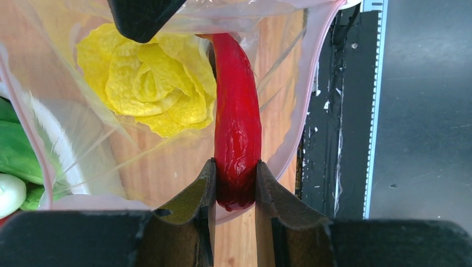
Relative to my fingers, the white radish located at (12, 184) is on my left.
Right now, the long red pepper located at (238, 132) is 2 cm from the gripper tips.
